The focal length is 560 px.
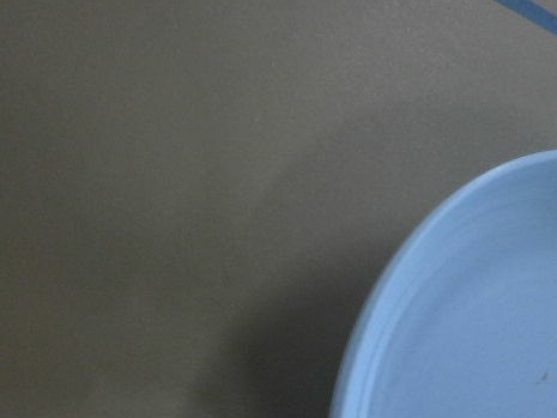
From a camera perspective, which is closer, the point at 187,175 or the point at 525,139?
the point at 187,175

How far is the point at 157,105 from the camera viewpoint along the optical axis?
0.20 meters

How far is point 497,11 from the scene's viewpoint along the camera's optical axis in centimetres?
25.1

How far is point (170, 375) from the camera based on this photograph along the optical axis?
0.19m

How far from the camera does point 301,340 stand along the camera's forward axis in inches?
8.03

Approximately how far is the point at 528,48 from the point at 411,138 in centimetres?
8.0

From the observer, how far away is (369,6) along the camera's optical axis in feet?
0.76

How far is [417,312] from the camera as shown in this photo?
19.7 centimetres

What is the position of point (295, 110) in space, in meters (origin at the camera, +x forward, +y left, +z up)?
(0.215, -0.007, 0.038)

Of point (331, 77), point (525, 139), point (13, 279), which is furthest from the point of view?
point (525, 139)

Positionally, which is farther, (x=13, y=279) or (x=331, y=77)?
(x=331, y=77)

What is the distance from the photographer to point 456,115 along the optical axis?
0.780 ft

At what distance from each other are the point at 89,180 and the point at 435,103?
143mm

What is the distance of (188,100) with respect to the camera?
0.662 ft

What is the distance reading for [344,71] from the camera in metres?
0.22

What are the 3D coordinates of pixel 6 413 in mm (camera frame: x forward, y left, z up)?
(173, 83, -62)

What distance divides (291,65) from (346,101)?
26mm

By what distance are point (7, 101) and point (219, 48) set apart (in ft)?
0.25

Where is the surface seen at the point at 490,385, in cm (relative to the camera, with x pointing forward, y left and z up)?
(21.0, -7.9, -6.6)

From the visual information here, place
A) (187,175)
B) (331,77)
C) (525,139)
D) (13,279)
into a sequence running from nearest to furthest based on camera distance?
(13,279) < (187,175) < (331,77) < (525,139)

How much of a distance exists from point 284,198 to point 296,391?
69 mm

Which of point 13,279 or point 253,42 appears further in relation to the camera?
point 253,42
